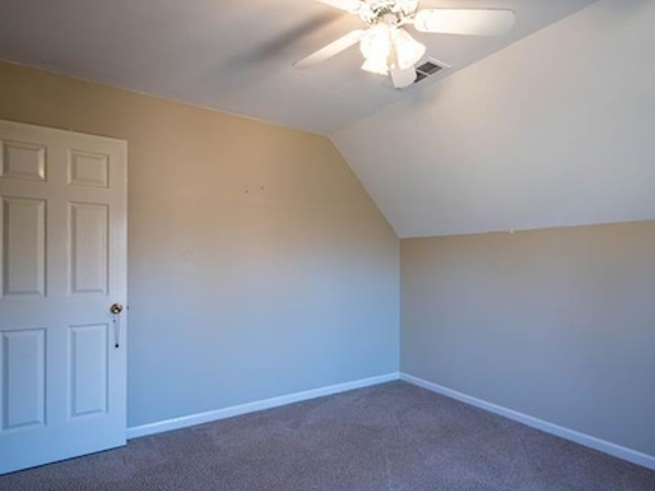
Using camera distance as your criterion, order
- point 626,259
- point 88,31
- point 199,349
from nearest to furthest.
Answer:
point 88,31, point 626,259, point 199,349

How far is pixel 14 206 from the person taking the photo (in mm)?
2573

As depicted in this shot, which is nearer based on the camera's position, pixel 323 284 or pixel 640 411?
pixel 640 411

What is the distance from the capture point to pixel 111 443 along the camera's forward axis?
281cm

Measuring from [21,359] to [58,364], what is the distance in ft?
0.64

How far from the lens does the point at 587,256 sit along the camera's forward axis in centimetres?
300

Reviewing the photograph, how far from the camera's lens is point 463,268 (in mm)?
3879

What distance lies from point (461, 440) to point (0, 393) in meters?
2.99

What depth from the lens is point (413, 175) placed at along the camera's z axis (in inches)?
148

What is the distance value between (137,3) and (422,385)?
12.5ft

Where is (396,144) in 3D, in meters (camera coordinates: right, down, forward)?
(0.58, -0.84, 3.59)

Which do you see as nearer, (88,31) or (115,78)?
(88,31)

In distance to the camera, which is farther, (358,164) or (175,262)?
(358,164)

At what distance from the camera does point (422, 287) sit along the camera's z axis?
14.1 feet

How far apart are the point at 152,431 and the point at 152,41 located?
2.60m

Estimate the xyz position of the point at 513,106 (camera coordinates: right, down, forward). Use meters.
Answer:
(1.16, -0.86, 2.69)

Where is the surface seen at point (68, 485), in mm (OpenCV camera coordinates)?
(-1473, 1375, 2367)

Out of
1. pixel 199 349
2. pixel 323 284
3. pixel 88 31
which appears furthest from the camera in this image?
pixel 323 284

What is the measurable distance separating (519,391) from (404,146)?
86.8 inches

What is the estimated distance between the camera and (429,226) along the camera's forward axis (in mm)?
4119

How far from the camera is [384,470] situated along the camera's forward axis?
2548 mm

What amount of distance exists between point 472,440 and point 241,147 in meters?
2.87

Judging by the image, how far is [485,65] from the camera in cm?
261
